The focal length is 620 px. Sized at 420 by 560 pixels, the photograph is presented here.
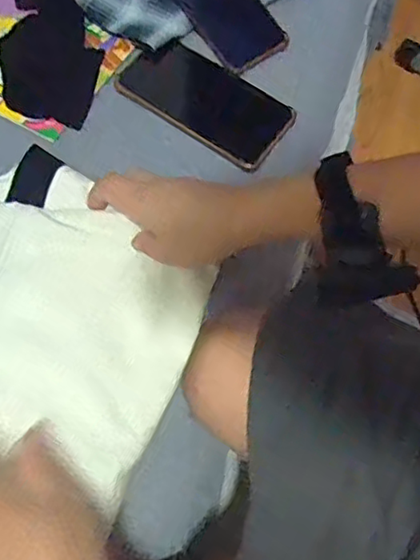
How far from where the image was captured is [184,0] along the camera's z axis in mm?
627

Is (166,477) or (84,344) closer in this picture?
(84,344)

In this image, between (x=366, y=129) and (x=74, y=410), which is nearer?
(x=74, y=410)

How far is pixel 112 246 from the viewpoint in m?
0.51

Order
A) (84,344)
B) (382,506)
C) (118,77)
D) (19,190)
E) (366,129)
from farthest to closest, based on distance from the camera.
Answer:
1. (366,129)
2. (118,77)
3. (19,190)
4. (84,344)
5. (382,506)

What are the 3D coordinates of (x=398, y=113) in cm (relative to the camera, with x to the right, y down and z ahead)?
(33.9, -29.9, 108.1)

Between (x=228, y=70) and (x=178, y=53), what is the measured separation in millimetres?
51

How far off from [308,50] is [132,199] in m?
0.29

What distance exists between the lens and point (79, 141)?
0.57m

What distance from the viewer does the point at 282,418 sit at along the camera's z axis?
472mm

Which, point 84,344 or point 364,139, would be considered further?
point 364,139

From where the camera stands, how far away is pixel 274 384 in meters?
0.47

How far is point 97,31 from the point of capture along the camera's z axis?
63.2 centimetres

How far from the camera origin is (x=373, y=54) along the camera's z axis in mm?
1128

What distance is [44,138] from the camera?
0.58 metres

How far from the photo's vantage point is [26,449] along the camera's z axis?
40.8 cm

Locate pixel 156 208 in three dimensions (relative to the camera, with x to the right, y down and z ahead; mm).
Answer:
(-40, -54, 465)

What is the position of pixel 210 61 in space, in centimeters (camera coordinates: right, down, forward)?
(0.0, -21.8, 60.5)

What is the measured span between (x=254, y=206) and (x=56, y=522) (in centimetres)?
23.2

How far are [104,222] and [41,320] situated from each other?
93mm

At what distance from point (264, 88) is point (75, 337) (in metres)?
0.30

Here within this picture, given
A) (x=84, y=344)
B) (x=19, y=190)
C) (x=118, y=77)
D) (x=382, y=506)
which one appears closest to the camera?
(x=382, y=506)

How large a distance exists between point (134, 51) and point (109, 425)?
356 mm
